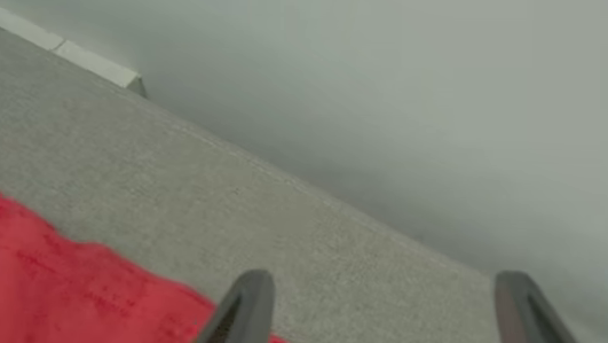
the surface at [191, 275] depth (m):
0.29
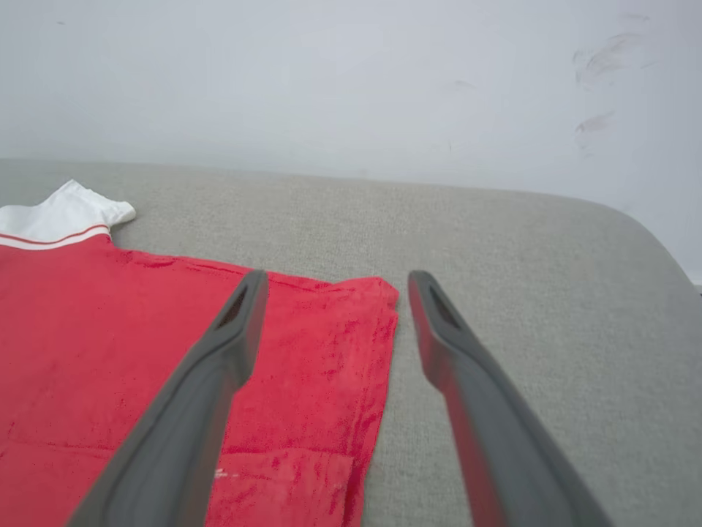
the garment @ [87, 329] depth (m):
0.27
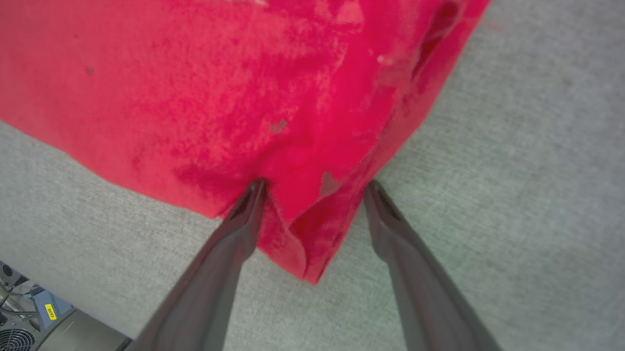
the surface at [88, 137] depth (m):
0.10
